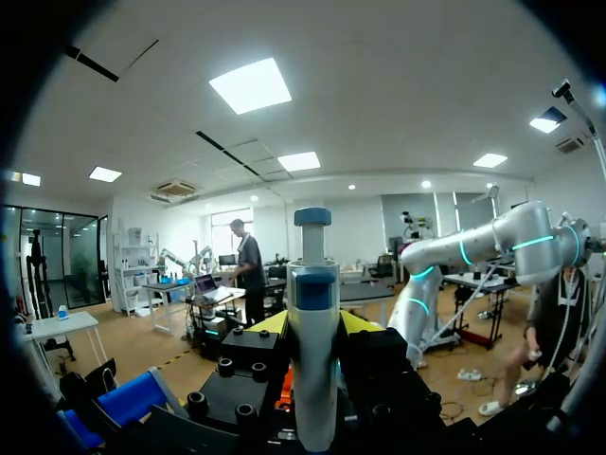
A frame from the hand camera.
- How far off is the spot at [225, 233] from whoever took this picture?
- 5.80 m
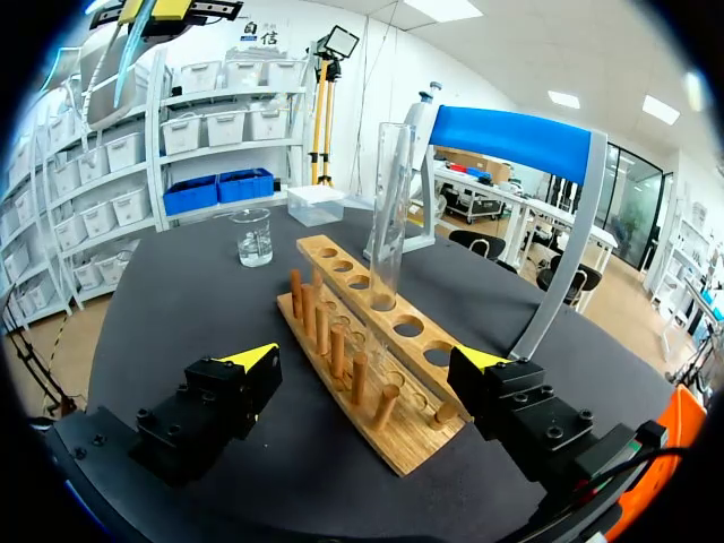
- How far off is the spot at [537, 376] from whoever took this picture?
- 0.06 m
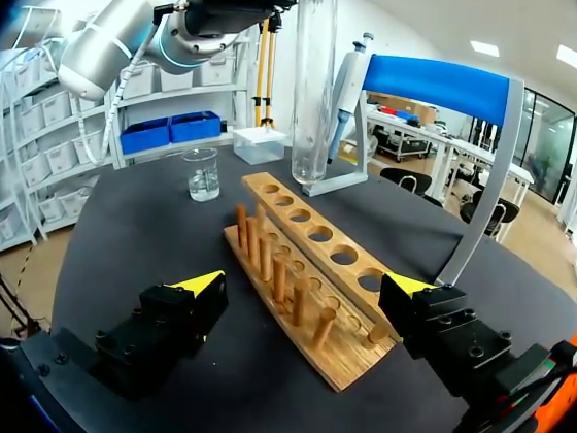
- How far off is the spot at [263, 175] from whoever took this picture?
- 0.27 m
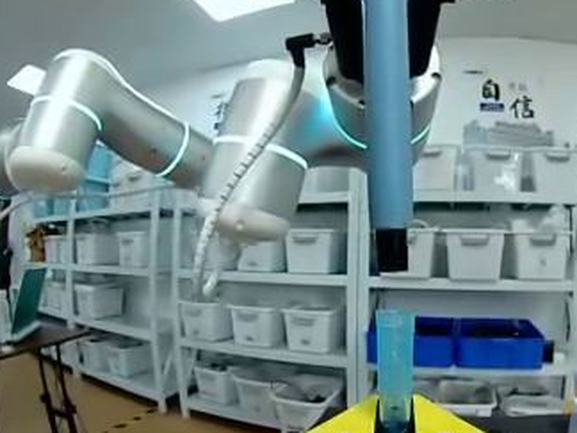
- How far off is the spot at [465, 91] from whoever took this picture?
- 2.19 m
